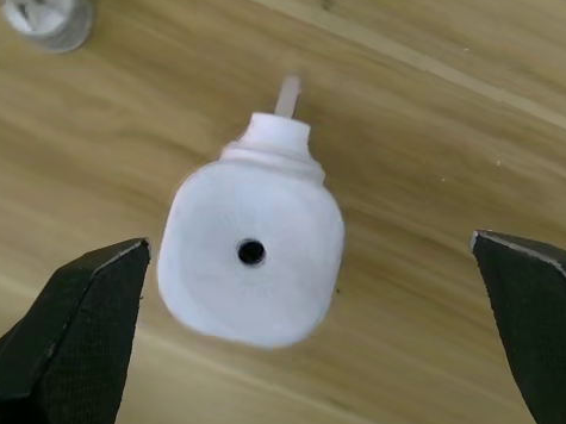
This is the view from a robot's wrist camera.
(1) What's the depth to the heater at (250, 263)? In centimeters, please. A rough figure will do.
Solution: 14 centimeters
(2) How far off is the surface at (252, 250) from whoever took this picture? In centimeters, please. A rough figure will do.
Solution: 14 centimeters
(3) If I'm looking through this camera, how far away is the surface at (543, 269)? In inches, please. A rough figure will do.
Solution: 3 inches
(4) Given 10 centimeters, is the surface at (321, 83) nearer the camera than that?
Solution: No
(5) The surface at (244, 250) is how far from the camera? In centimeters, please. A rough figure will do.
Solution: 14 centimeters
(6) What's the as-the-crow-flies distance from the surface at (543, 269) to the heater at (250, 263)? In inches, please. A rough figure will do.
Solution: 3 inches
